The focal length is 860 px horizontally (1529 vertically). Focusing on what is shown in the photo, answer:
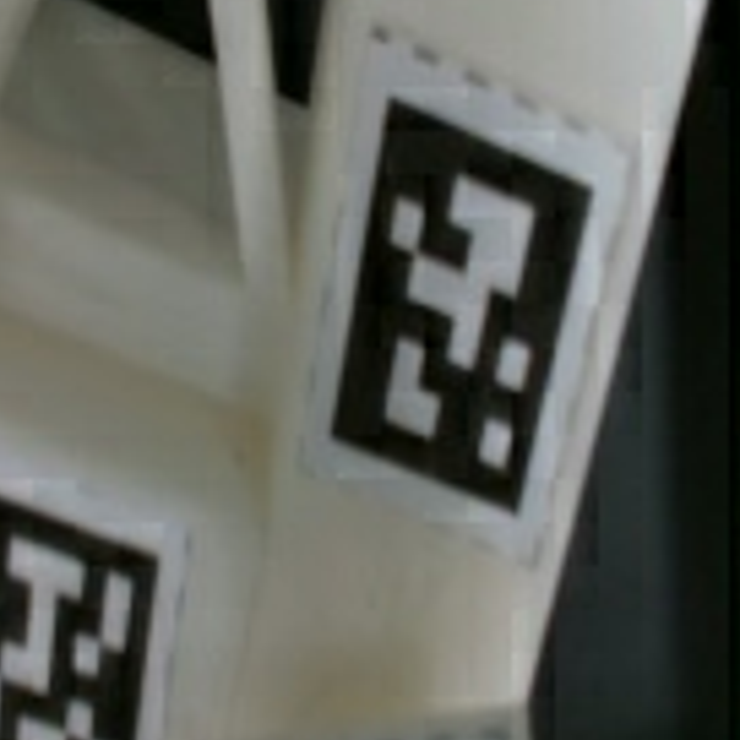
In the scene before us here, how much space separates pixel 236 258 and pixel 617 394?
12.8cm

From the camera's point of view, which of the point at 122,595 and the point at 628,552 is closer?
the point at 122,595

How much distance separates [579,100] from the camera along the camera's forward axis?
3.07 inches

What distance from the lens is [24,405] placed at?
8.3cm

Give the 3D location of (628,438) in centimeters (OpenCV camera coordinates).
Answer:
(5.8, 0.9, 20.0)

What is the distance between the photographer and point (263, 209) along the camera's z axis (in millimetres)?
86

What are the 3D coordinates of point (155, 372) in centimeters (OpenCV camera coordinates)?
(-2.3, 0.0, 8.9)

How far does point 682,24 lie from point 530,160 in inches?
0.55

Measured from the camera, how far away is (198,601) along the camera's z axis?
87 mm

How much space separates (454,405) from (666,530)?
0.451 ft

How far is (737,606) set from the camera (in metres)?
0.21

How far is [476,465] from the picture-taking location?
0.280 ft

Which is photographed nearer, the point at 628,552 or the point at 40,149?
the point at 40,149

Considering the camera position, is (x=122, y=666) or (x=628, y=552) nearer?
(x=122, y=666)

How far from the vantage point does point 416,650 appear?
0.293ft

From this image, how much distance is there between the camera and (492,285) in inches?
3.20

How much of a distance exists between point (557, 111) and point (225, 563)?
0.04 metres

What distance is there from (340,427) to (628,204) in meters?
0.03

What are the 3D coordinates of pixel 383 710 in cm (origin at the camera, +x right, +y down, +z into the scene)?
(0.1, 2.0, 9.1)

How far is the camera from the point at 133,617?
0.284ft
